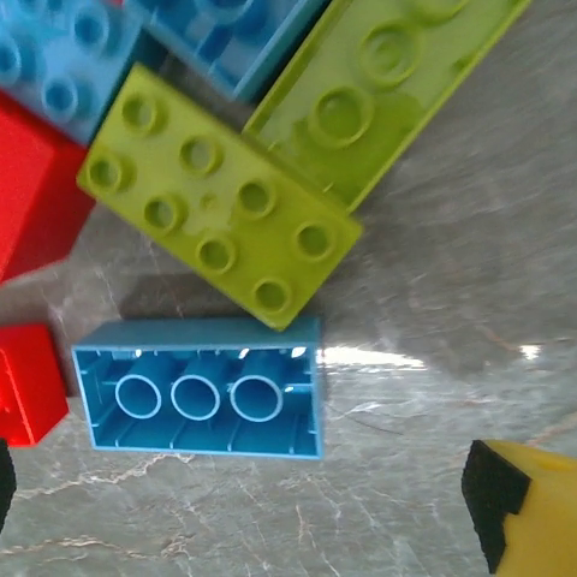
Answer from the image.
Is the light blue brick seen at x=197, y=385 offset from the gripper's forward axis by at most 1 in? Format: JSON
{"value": true}

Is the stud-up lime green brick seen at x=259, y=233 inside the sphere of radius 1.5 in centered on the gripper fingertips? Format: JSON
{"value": false}

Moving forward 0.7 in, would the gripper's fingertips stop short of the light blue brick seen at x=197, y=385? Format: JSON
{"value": true}

